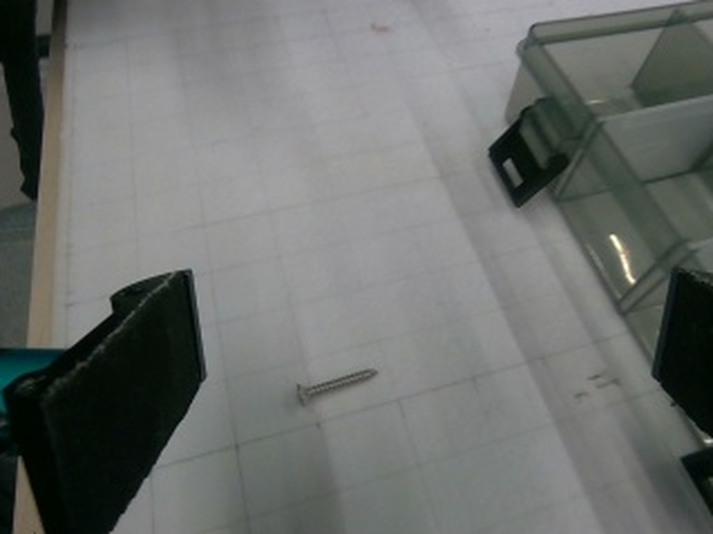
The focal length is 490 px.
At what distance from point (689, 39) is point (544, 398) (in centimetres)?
14.8

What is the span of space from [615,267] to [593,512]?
74 millimetres

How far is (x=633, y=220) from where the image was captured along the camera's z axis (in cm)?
13.8

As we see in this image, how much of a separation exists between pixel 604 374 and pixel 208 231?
14.2cm

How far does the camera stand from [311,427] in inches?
5.57

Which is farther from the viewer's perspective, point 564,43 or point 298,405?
point 564,43

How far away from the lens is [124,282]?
0.547ft

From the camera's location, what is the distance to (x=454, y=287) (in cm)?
16.5

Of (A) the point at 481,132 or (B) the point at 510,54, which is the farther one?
(B) the point at 510,54

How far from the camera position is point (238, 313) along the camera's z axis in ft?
0.526

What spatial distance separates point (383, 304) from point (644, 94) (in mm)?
152

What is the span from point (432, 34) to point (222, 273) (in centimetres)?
15.9

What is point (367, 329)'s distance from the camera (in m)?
0.157

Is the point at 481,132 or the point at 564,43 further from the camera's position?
the point at 481,132

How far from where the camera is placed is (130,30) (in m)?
0.239

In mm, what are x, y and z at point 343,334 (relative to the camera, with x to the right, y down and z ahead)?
(-4, 22, 156)

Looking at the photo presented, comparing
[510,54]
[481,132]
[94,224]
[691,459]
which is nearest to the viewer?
[691,459]

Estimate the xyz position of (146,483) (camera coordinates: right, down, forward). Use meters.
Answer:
(-0.057, 0.059, 0.134)

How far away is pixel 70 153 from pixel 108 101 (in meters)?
0.031

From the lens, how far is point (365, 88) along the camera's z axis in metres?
0.217

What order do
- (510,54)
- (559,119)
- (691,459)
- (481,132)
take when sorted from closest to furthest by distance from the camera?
(691,459) → (559,119) → (481,132) → (510,54)

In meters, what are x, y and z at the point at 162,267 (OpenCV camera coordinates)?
(-0.067, 0.000, 0.170)

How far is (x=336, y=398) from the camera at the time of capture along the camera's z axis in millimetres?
146
